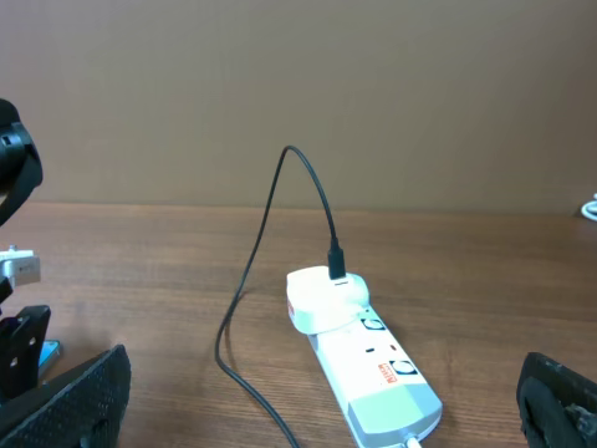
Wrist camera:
Behind the point at (399, 405), at a greater camera distance, sits the point at (391, 141), by 0.313 m.
The point at (137, 259) sits 0.530 m from the camera.
The vector from the point at (137, 259) to the point at (493, 187) has a length of 0.515 m.
In the real scene, the point at (391, 141) and the point at (113, 391) are separated by 0.551 m, point to point.
